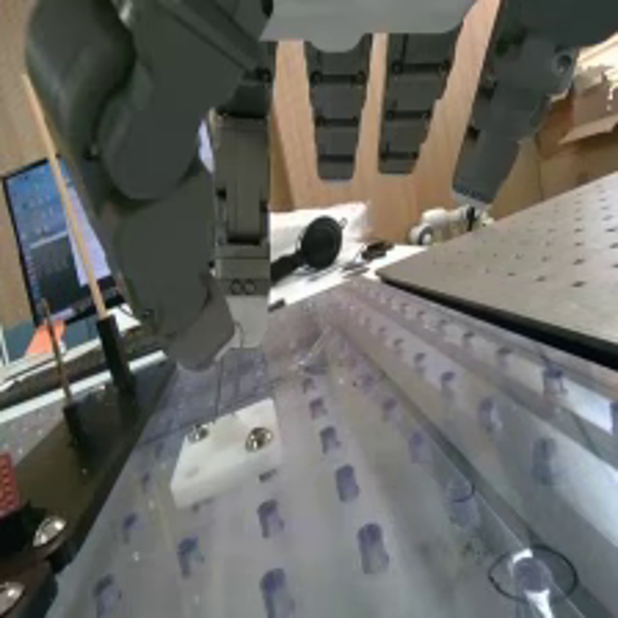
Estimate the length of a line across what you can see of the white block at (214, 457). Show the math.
Real size ≈ 3.9 cm
Edges: (175, 473), (277, 432)
Size in pixels = sqrt((277 - 175)^2 + (473 - 432)^2) = 110 px
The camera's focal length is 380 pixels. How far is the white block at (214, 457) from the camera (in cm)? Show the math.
Distance from the camera = focal length * real size / size in pixels = 380 * 3.9 / 110 = 13.5 cm
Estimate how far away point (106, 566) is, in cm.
11.6
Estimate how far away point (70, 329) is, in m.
2.24
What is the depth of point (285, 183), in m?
2.68
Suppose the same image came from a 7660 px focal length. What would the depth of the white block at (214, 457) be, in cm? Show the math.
Distance from the camera = focal length * real size / size in pixels = 7660 * 3.9 / 110 = 271.6 cm
